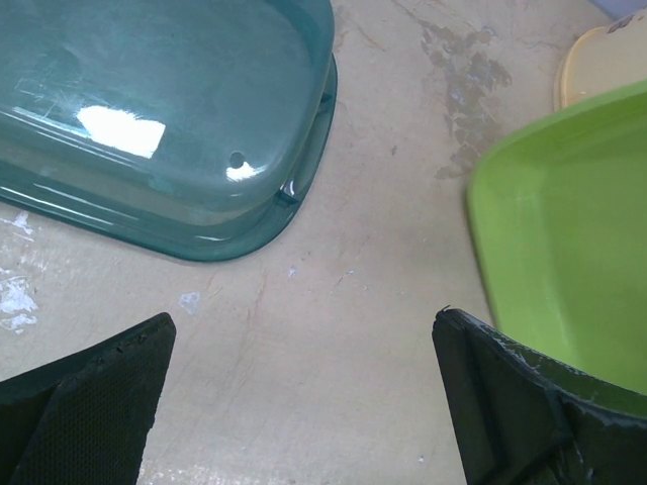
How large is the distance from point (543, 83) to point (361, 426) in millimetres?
447

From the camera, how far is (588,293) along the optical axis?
39.2cm

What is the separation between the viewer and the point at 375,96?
41.7 cm

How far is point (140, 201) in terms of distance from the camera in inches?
11.51

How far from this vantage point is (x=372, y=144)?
41.0cm

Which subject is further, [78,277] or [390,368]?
[390,368]

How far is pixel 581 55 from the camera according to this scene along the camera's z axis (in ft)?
1.66

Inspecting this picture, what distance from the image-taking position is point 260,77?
0.37 metres

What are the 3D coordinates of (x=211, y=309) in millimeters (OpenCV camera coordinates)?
(-85, 52, 335)

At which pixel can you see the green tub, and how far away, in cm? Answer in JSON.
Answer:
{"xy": [627, 232], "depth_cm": 36.2}

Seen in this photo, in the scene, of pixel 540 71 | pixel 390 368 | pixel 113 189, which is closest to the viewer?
pixel 113 189

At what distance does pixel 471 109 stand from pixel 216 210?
1.052 feet

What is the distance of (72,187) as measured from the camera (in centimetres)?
29.4

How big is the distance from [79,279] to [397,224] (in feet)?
0.87

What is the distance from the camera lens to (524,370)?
3.51 inches

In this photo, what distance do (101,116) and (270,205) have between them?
0.442 feet

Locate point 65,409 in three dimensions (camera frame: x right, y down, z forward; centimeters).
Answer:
(-5.1, 3.3, 8.5)

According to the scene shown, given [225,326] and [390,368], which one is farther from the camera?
[390,368]
